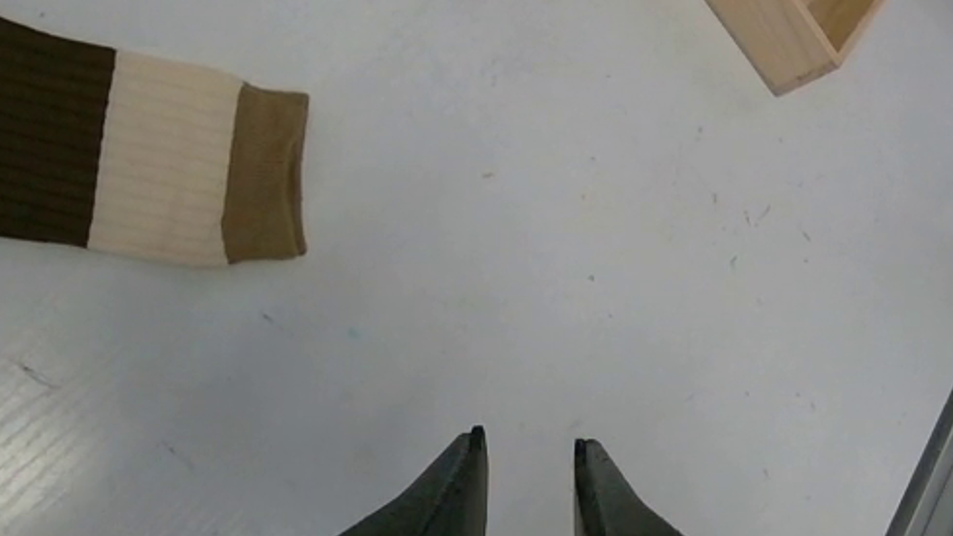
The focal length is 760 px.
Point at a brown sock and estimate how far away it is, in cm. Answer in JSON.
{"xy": [99, 148], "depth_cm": 28.3}
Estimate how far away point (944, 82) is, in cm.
58.2
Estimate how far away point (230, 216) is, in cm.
30.0
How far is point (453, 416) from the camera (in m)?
0.36
